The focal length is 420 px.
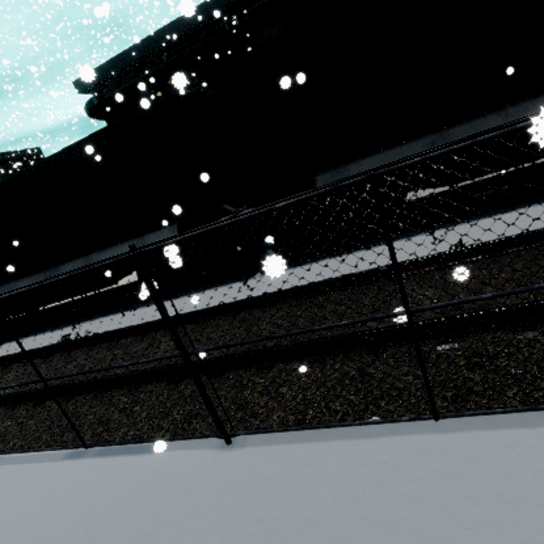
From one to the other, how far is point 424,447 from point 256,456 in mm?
1584

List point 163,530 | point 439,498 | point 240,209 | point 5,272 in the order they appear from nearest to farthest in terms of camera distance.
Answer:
point 439,498 → point 163,530 → point 240,209 → point 5,272

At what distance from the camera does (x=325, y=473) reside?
3.47 metres

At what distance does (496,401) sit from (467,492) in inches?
33.3

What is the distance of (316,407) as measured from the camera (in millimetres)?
4176

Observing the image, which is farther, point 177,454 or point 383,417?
point 177,454

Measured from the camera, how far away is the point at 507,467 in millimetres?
2912

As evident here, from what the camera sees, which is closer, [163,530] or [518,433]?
[518,433]

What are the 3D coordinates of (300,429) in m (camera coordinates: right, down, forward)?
(0.28, 1.51, 3.85)

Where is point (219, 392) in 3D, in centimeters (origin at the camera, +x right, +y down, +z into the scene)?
(-65, 152, 507)

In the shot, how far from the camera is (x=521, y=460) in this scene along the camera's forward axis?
291 cm

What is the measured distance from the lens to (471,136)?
7158 mm

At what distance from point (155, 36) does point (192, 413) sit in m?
26.1

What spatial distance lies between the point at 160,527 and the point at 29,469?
2.83 meters

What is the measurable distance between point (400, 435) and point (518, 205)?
5.77m

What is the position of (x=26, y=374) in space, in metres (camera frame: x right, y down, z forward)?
(-5.32, 2.26, 8.96)

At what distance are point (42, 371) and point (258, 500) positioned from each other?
23.0ft

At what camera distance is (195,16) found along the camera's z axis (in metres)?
24.5

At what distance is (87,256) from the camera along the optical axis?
10.9 meters

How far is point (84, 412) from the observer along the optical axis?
599 centimetres

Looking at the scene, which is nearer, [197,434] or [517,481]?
[517,481]

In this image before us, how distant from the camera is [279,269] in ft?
9.39

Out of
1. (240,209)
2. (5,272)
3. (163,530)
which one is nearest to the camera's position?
(163,530)
